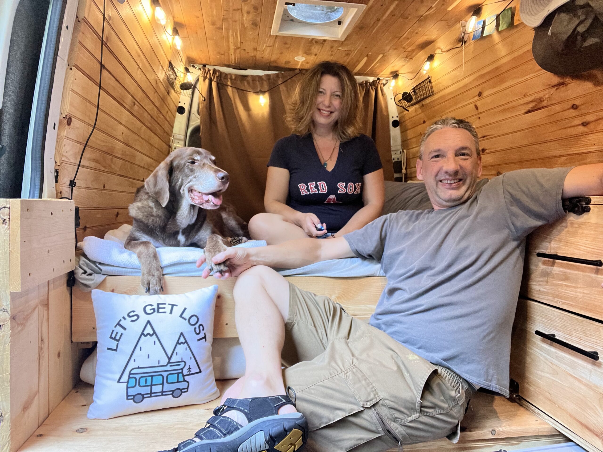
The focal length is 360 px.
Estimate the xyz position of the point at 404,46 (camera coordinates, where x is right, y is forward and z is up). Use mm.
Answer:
(882, 3061, 1539)

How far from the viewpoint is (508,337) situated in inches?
46.6

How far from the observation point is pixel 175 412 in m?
1.28

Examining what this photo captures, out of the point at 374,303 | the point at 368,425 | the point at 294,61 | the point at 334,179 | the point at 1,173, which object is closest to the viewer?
the point at 368,425

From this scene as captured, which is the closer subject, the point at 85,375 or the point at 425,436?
the point at 425,436

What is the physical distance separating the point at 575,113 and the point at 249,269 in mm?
1692

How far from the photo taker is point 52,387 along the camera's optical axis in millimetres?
1273

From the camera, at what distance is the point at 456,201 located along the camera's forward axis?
1.39 meters

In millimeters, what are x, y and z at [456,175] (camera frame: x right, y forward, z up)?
(593, 1372, 195)

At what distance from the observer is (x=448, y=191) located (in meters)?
1.39

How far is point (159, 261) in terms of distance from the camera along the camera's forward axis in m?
1.46

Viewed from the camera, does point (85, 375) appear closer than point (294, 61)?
Yes

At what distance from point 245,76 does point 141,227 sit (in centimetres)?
246

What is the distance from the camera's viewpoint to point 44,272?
3.86ft

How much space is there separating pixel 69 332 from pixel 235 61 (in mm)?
2889

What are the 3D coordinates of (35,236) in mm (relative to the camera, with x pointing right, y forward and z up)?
(-840, 1131, -33)

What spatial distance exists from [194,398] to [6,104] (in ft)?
4.02

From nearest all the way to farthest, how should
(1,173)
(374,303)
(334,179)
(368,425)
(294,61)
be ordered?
(368,425) < (1,173) < (374,303) < (334,179) < (294,61)

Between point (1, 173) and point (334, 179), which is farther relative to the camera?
point (334, 179)

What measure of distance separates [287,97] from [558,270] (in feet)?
9.43

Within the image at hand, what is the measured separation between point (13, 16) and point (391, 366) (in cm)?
164

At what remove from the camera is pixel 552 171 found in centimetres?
117

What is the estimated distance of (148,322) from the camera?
128 centimetres
